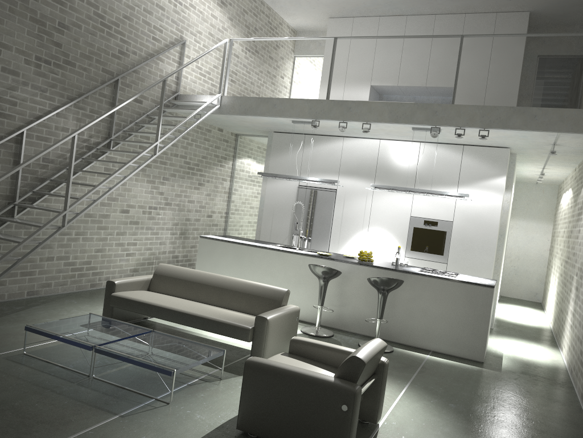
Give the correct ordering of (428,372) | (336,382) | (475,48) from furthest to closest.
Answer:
(475,48)
(428,372)
(336,382)

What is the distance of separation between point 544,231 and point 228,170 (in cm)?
818

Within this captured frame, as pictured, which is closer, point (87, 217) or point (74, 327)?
point (74, 327)

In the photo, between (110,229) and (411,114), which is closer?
(411,114)

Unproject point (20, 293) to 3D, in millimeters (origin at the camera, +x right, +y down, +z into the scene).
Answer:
(-3476, 952, 6470)

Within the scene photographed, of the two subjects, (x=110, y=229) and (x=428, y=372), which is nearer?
(x=428, y=372)

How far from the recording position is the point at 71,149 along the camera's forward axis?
582 centimetres

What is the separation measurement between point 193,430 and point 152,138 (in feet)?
19.1

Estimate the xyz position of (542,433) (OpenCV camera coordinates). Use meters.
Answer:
(2.14, 1.83, 4.30)

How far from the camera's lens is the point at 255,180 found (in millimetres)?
10545

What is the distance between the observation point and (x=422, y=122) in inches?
278

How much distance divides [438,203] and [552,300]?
3737 mm

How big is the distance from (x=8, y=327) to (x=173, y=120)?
4615mm

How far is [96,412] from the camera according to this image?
3.63m

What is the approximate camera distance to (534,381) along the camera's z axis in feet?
19.0

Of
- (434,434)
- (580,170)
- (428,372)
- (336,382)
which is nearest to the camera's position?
(336,382)

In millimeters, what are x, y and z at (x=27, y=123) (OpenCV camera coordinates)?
(-3271, -1180, 6245)

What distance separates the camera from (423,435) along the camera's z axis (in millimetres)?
3956

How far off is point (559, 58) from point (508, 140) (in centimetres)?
435

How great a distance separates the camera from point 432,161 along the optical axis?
333 inches

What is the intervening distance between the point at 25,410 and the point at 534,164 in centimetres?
914

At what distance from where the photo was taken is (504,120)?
6.64 m

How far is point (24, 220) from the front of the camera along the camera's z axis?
6.02m
